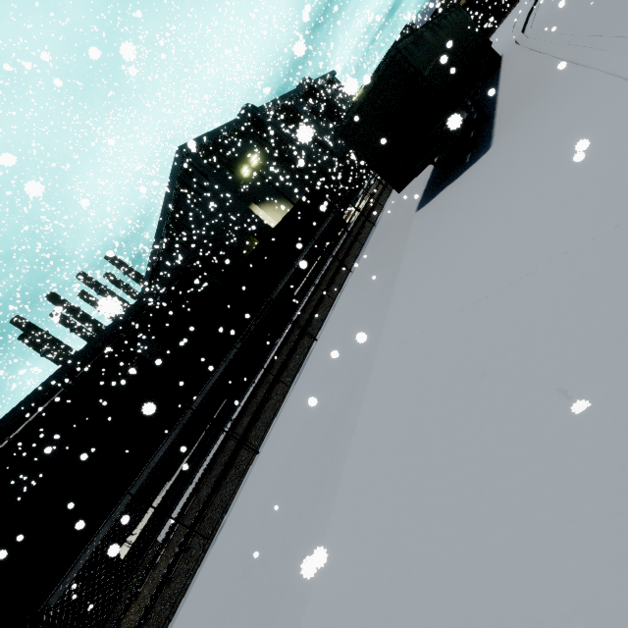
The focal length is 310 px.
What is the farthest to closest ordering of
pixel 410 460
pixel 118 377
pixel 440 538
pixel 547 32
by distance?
pixel 118 377 > pixel 547 32 > pixel 410 460 > pixel 440 538

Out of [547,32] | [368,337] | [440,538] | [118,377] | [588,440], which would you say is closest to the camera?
[588,440]

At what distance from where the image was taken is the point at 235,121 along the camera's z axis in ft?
111

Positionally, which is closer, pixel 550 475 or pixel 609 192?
pixel 550 475

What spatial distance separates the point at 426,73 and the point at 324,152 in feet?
125

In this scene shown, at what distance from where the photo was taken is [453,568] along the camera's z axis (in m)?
2.50

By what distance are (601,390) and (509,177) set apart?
5494 millimetres

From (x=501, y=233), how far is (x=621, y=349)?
10.5 feet

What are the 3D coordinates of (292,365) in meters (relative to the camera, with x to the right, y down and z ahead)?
(-0.73, 1.78, 10.83)

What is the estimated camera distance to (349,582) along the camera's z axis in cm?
320

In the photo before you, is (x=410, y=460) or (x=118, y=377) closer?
(x=410, y=460)

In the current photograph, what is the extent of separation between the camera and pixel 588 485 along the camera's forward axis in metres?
2.16

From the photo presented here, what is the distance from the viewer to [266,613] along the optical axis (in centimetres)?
448

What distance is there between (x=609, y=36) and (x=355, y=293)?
8.85 m

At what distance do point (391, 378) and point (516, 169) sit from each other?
5104 mm

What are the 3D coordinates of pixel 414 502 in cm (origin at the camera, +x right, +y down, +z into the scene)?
(102, 192, 319)

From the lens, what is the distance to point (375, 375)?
5582 mm

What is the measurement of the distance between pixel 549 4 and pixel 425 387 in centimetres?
2562

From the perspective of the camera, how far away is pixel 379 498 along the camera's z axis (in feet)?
11.8

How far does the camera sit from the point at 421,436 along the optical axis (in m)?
3.71

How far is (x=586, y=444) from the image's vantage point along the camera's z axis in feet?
7.59

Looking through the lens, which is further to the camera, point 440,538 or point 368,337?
point 368,337

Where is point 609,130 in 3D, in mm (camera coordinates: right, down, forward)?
(4380, -2709, 4648)
